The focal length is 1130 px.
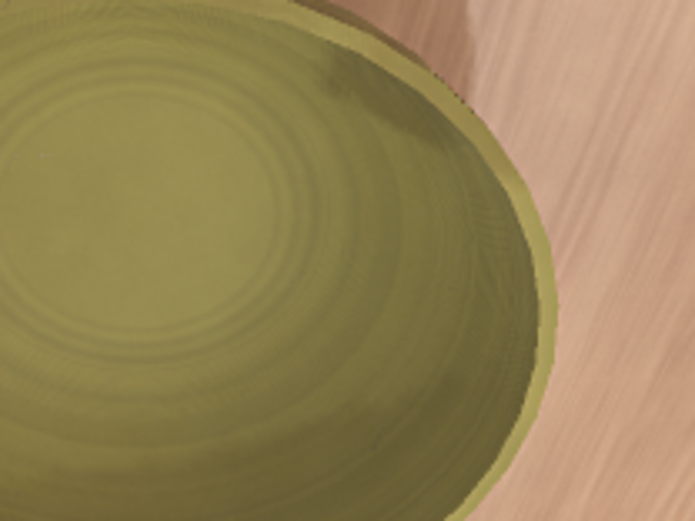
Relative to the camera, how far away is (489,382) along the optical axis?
0.210 metres

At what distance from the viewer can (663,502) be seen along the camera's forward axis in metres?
0.297

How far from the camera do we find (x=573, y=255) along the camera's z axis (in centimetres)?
24.8

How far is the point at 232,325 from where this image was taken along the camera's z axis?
0.239 metres

